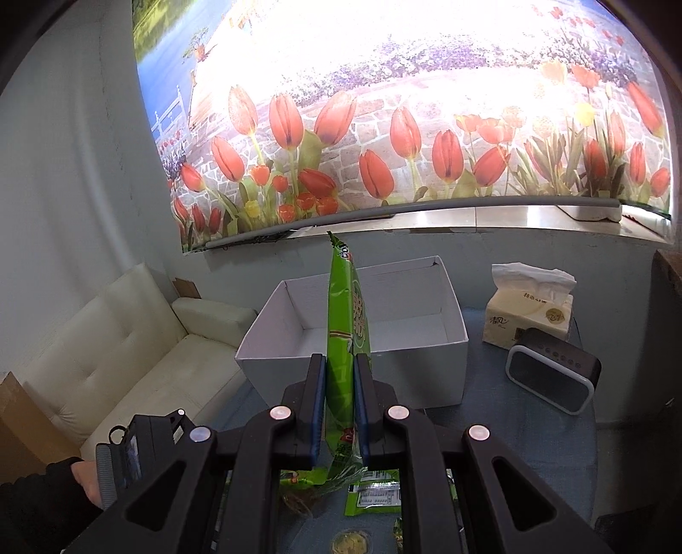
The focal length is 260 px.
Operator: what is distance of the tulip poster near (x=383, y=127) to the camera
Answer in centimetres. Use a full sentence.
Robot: From the lens, the tulip poster near (x=383, y=127) is about 40.1 cm away.
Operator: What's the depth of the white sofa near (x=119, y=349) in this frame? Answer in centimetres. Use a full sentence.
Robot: The camera sees the white sofa near (x=119, y=349) at a depth of 90.3 cm.
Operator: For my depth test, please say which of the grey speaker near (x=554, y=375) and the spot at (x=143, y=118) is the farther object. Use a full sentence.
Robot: Between the grey speaker near (x=554, y=375) and the spot at (x=143, y=118), the object deeper in the scene is the spot at (x=143, y=118).
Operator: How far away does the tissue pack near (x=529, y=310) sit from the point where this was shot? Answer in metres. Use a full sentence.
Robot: The depth of the tissue pack near (x=529, y=310) is 0.291 m.
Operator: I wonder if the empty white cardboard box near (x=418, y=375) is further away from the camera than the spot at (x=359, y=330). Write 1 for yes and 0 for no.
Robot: 1
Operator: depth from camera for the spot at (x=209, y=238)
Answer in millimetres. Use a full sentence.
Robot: The z-distance from the camera to the spot at (x=209, y=238) is 736 mm.
